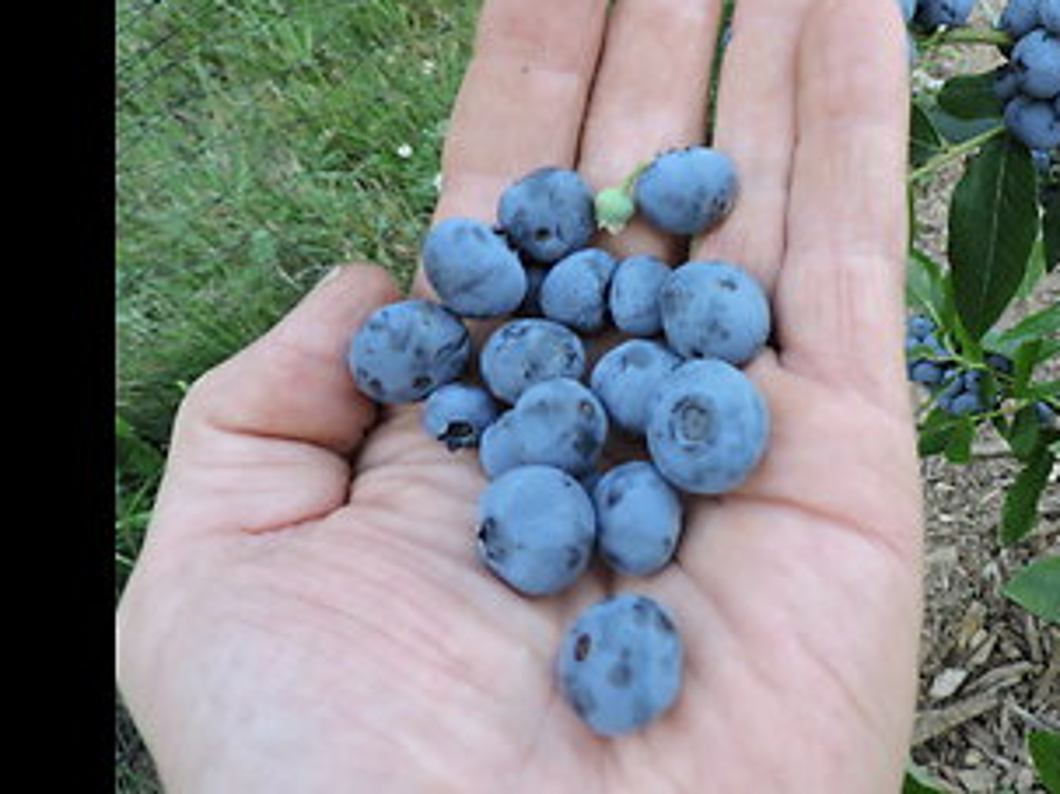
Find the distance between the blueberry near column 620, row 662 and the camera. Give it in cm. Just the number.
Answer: 21.6
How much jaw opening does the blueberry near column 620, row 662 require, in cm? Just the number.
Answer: 1.7
